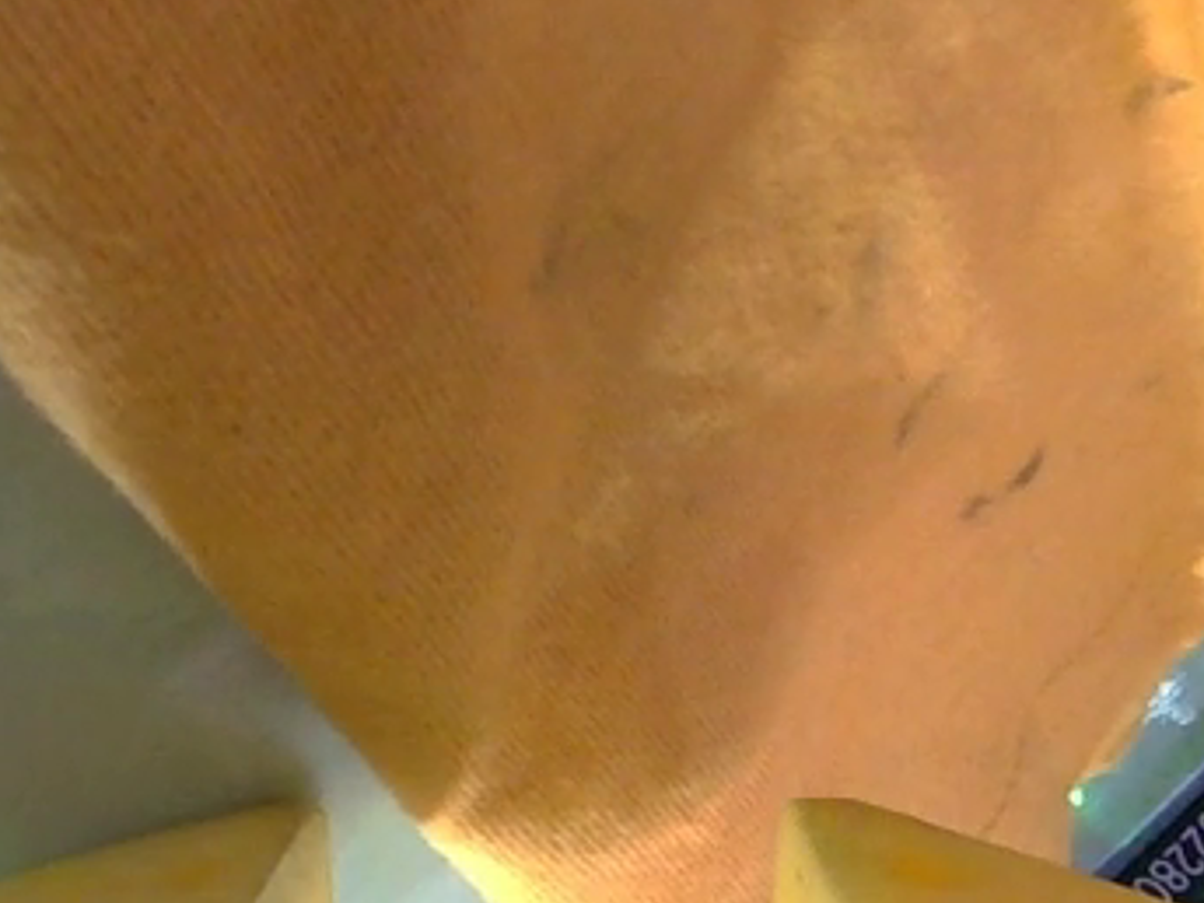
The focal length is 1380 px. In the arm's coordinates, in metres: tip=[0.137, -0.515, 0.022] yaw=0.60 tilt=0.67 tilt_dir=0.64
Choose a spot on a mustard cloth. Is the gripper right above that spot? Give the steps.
Mustard cloth: at (656, 89)
Going straight down, the gripper lands at: (544, 778)
Gap right in the picture ≈ 0.009 m
Gap up in the picture ≈ 0.047 m
Picture right, in the arm's axes = (cos(yaw), sin(yaw)) = (cos(0.60), sin(0.60)) = (0.825, 0.565)
Picture up, in the arm's axes = (-sin(yaw), cos(yaw)) = (-0.565, 0.825)
Move = gap right × picture right + gap up × picture up = 0.009 × (0.825, 0.565) + 0.047 × (-0.565, 0.825) = (-0.019, 0.044) m
Goal = tip + move = (0.137, -0.515) + (-0.019, 0.044) = (0.118, -0.471) m
Length of the move = √((-0.019)² + 0.044²) = 0.048 m
Lined up (within 0.02 m)? 0.048 ≥ 0.02, so no
